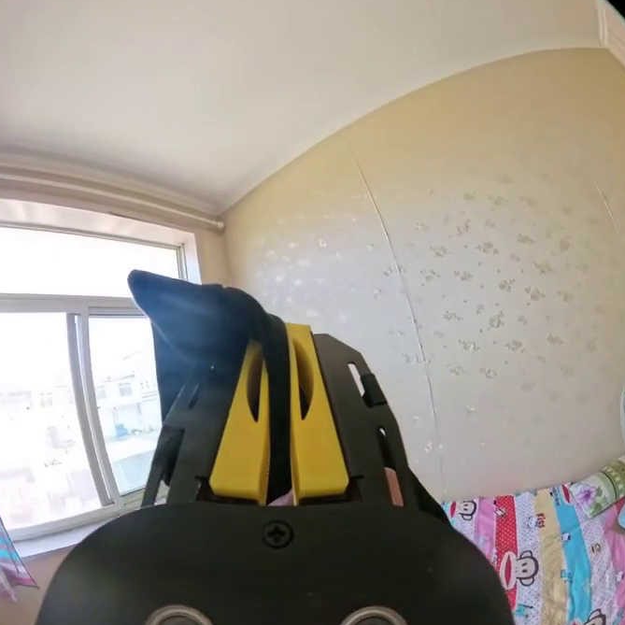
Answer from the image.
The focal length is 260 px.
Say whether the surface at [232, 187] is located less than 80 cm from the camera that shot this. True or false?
false
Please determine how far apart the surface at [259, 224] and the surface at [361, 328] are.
95.9 cm
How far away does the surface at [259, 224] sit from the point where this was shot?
165.9 cm
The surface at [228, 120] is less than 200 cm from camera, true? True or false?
true
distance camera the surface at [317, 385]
8.4 cm
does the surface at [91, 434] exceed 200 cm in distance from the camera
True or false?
false
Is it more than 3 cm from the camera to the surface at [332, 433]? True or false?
true
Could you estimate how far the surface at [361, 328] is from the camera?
127.1 cm
